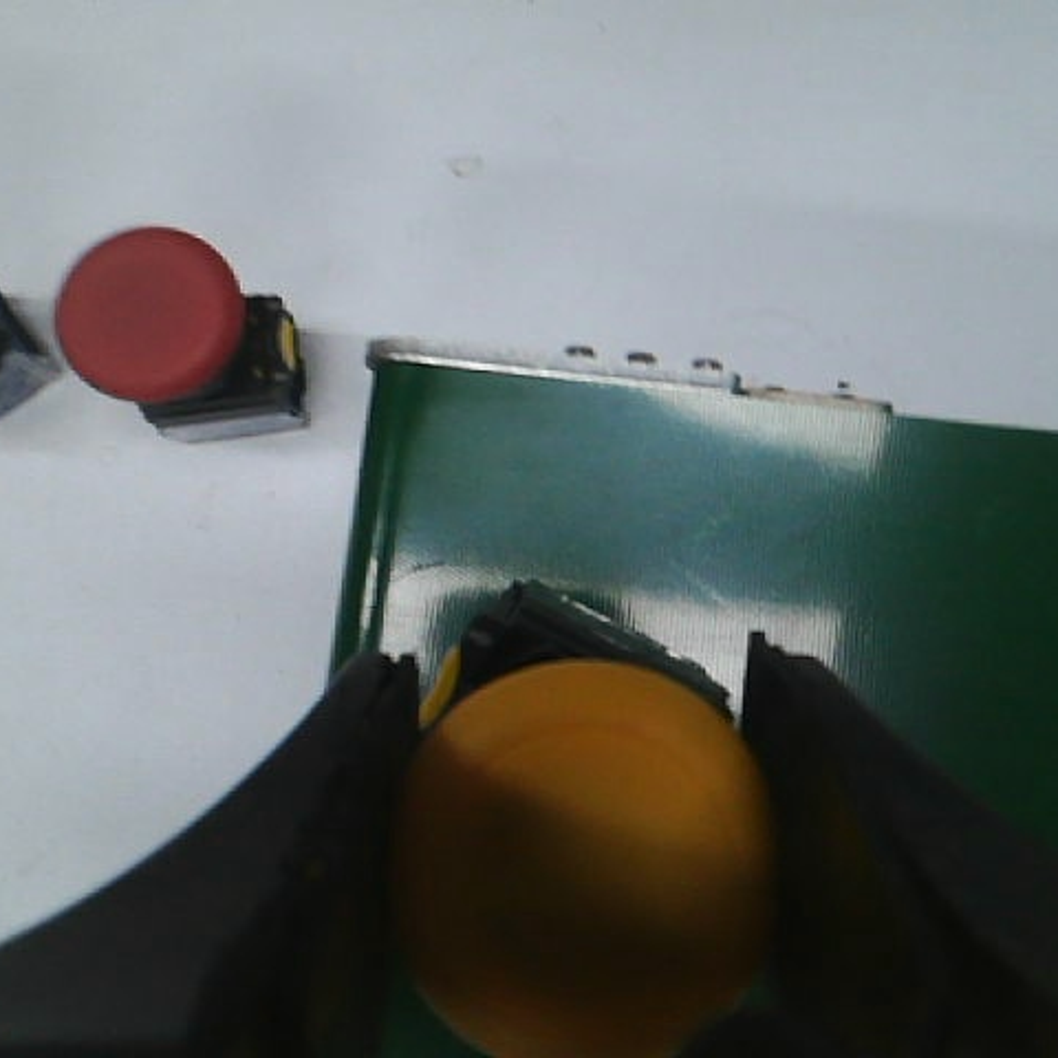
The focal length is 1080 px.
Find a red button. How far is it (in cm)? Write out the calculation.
Location: (150, 307)
Endpoints: (56, 315), (243, 315)
Span in pixels = 243 − 56 = 187 px
Physical span ≈ 3.8 cm
Depth = focal length × physical span ÷ span in pixels = 1080 × 3.8 ÷ 187 = 21.9 cm
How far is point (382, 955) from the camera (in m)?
0.105
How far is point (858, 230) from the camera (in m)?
0.309
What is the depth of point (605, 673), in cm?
11.1
